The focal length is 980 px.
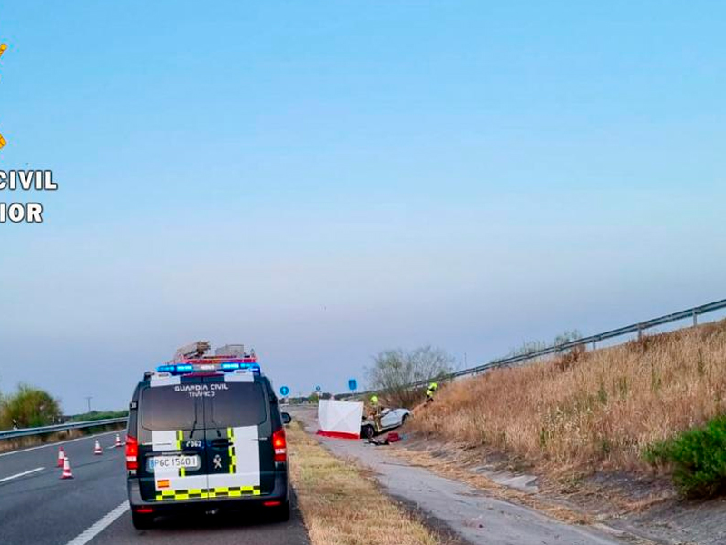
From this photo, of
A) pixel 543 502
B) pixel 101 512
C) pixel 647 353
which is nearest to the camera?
pixel 101 512

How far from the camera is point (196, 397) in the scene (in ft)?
39.8

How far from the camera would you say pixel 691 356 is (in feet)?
72.1

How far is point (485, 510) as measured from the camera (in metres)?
15.2

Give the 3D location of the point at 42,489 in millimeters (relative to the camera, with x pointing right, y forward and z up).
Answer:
(-6089, 18426, -4112)

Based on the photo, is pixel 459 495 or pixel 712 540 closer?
pixel 712 540

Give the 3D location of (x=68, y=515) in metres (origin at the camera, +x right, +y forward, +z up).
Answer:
(-4.26, 14.04, -3.51)

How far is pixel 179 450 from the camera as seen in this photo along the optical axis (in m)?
11.9

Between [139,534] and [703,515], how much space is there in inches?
282

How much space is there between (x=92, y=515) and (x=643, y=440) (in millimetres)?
9148

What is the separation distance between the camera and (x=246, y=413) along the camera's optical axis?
40.1 feet

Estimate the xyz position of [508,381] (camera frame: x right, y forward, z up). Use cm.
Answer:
(493, 3361, -368)

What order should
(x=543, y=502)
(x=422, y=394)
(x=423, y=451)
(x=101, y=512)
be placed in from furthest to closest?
(x=422, y=394)
(x=423, y=451)
(x=543, y=502)
(x=101, y=512)

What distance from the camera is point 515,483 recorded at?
20038 millimetres

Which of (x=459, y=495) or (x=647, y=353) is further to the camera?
(x=647, y=353)

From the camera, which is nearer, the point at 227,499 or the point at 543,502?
the point at 227,499

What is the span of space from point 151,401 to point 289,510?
2.35 m

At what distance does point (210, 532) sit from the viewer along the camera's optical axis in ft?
39.9

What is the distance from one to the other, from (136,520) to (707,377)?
1153 cm

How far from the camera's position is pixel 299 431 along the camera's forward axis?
45.3 metres

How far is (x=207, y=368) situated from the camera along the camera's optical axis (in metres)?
12.8

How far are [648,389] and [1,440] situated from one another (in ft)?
84.4

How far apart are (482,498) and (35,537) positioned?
8.62 metres
